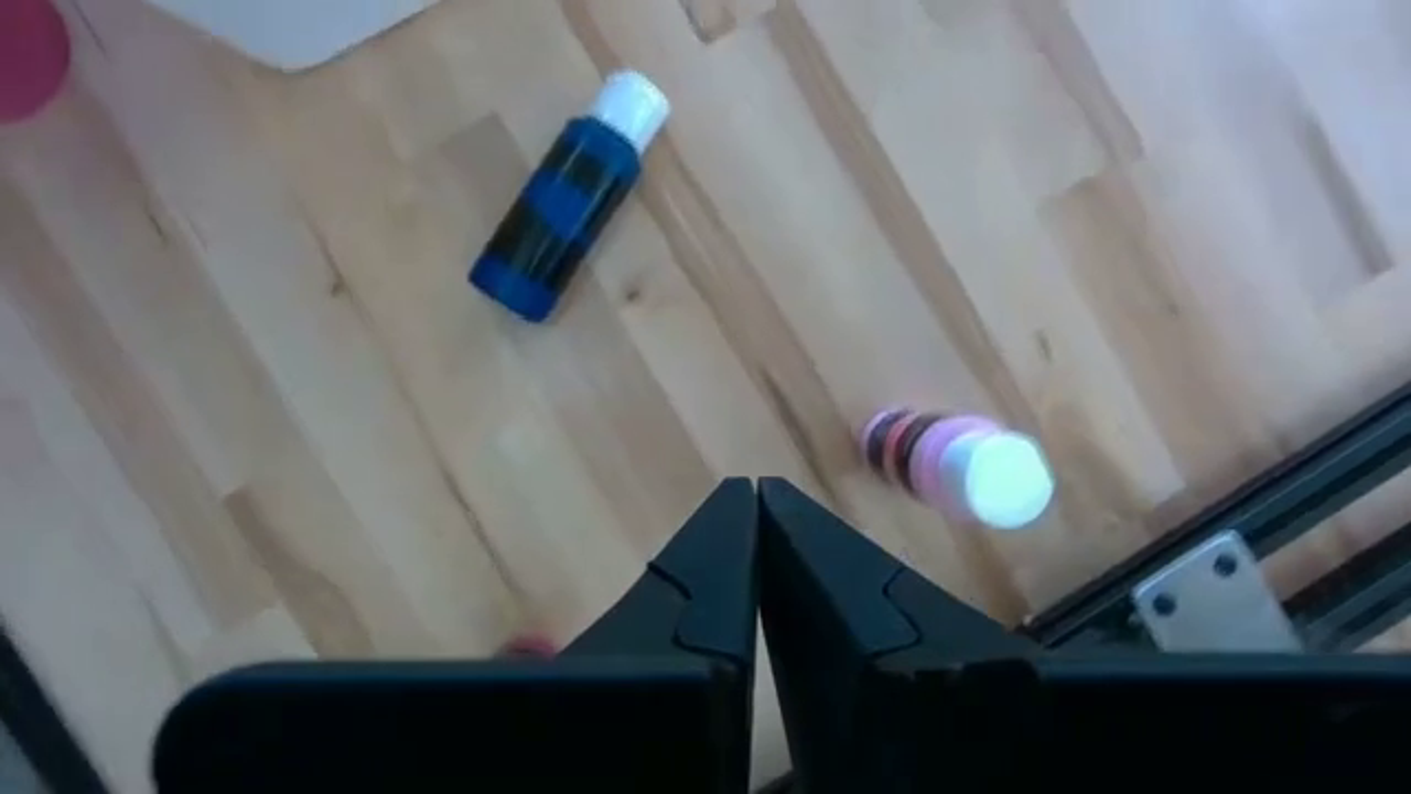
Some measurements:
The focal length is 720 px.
Let me know the depth of the pink white-capped bottle seen at column 966, row 464. Report lengths in millimetres. 206
Let me know the depth of the blue bottle seen at column 585, row 175. Report lengths in millimetres. 265
How wide does the blue bottle seen at column 585, row 175 measure, in millimetres? 30
how long the blue bottle seen at column 585, row 175 is, in millimetres? 99
